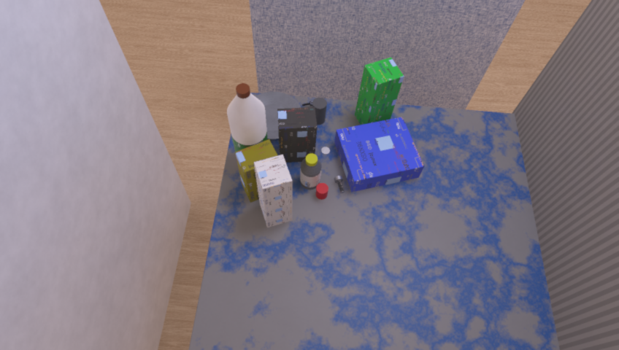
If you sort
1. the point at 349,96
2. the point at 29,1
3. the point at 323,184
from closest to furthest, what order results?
the point at 29,1 < the point at 323,184 < the point at 349,96

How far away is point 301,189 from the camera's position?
1.194 metres

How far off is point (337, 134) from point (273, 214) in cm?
29.7

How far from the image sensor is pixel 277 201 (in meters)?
1.026

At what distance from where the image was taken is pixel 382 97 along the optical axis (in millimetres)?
1168

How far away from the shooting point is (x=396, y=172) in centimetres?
116.0

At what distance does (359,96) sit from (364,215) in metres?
0.334

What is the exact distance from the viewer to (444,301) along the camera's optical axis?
106.1cm

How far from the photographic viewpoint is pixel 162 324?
182.2 cm

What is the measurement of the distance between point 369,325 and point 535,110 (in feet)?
2.418

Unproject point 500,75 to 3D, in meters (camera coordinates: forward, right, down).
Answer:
(2.575, 1.105, -0.577)

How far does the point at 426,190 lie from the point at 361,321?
0.398m

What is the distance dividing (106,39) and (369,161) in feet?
2.485

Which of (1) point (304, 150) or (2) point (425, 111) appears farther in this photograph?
(2) point (425, 111)

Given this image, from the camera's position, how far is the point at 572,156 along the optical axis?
1026 mm

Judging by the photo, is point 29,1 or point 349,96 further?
point 349,96

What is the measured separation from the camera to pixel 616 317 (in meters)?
0.841

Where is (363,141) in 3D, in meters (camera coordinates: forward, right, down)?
(1.202, 0.145, -0.090)

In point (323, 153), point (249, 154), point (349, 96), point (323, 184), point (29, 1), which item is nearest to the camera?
point (29, 1)

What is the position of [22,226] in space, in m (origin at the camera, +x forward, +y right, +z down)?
(0.881, -0.567, 0.102)

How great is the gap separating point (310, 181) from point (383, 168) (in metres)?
0.194

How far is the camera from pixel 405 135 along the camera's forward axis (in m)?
1.218
